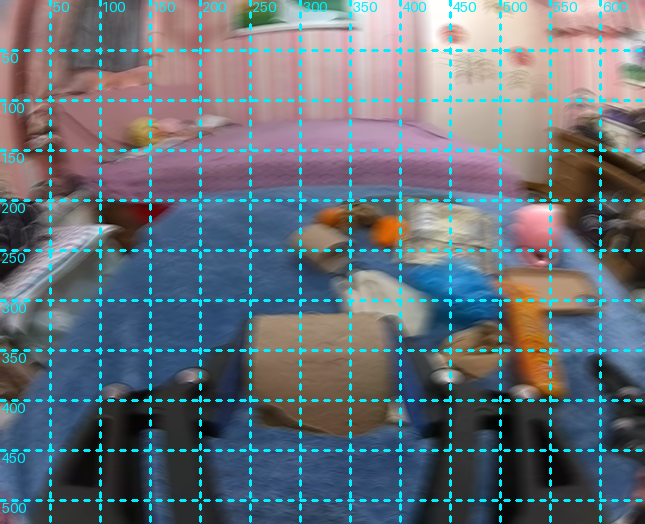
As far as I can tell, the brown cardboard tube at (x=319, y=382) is 8.9 cm from the camera.
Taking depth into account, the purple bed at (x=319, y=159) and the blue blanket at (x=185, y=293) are 82.3 cm apart.
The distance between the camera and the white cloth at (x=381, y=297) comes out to 23.5 cm.
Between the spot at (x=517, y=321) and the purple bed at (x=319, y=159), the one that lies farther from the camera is the purple bed at (x=319, y=159).
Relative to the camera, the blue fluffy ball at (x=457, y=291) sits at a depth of 20.3 cm.
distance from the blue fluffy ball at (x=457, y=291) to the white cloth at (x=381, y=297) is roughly 6.6 cm
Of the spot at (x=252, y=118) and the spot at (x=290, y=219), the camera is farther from the spot at (x=252, y=118).
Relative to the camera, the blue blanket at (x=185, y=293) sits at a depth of 26.0 cm.
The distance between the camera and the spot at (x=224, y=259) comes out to 31.3 cm.
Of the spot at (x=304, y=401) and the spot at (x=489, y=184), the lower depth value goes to the spot at (x=304, y=401).
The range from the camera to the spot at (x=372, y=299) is 22.3 cm.
